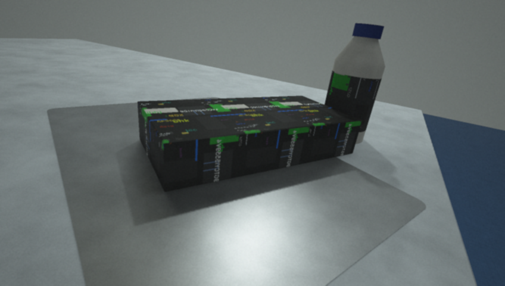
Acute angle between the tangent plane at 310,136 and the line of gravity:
0°
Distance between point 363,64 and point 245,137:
6.4 inches
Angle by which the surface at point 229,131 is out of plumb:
89°
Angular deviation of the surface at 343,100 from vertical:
0°
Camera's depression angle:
24°
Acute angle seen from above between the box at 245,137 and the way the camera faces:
57°
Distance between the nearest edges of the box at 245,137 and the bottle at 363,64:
0.2 inches
